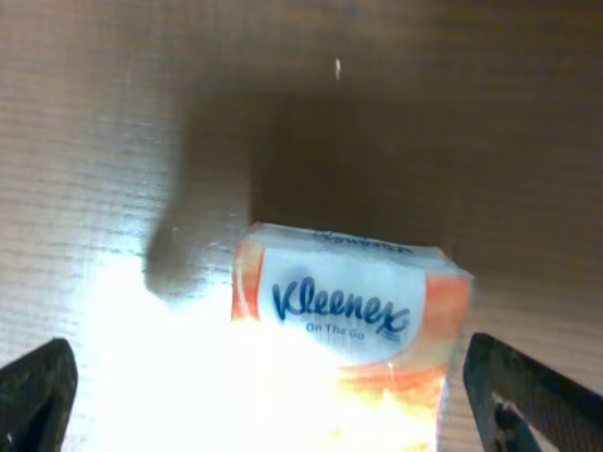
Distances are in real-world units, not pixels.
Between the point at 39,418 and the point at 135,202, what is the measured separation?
5.8 centimetres

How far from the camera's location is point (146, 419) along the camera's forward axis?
0.427 feet

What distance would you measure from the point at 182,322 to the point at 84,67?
78mm

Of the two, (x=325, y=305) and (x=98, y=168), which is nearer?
(x=325, y=305)

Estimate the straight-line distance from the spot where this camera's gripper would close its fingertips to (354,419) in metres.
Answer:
0.024

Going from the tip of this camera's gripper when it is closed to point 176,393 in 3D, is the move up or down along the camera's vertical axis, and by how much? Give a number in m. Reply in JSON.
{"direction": "down", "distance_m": 0.020}

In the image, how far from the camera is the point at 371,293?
88 millimetres

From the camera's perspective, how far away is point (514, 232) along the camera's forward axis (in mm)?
119

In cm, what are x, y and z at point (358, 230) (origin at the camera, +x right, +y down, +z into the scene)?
(1.6, 0.1, 11.7)

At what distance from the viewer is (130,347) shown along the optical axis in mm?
124

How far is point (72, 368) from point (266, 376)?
0.046m

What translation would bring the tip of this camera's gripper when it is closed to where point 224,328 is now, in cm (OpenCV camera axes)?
(-1.4, -0.3, 2.9)

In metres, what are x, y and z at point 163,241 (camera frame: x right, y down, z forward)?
(-0.040, 0.005, 0.116)

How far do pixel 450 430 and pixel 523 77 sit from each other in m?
0.106

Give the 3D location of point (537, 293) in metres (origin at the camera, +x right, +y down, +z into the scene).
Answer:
(0.067, 0.019, 0.123)

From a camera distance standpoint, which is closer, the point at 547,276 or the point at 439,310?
the point at 439,310

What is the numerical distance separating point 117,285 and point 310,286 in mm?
66

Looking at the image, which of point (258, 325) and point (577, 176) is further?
point (577, 176)

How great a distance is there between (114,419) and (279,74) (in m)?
0.121

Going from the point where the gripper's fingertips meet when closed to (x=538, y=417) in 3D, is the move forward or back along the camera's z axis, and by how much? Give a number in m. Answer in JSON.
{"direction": "back", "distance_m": 0.019}

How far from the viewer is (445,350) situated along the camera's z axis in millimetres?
93

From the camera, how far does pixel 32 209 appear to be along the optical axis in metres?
0.113

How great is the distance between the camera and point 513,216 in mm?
117

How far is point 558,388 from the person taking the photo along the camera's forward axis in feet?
0.250

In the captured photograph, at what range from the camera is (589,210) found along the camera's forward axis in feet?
0.386
